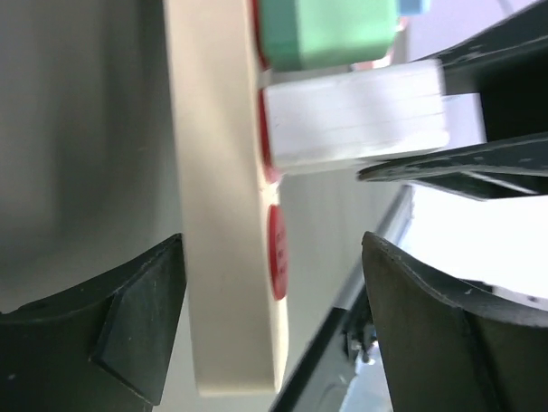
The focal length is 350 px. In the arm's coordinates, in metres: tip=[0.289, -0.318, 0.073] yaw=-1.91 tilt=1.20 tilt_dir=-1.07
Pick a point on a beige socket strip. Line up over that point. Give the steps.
Beige socket strip: pixel (238, 320)
Where the gripper would land: (174, 226)
Offset right in the picture ≈ -0.036 m, after correcting for the viewing angle (in raw pixels, the point is right of the landing spot)
Offset up in the picture ≈ -0.018 m
Picture right, in the arm's axes = (cos(yaw), sin(yaw)) = (cos(-1.91), sin(-1.91)) = (-0.333, -0.943)
Picture up, in the arm's axes = (-sin(yaw), cos(yaw)) = (0.943, -0.333)
Move = offset right × picture right + offset up × picture up = -0.036 × (-0.333, -0.943) + (-0.018) × (0.943, -0.333) = (-0.005, 0.040) m
Target = tip + move = (0.289, -0.318) + (-0.005, 0.040) = (0.284, -0.278) m
Length of the move = √((-0.005)² + 0.040²) = 0.040 m
Lined up to begin with (within 0.02 m)? 0.040 ≥ 0.02, so no
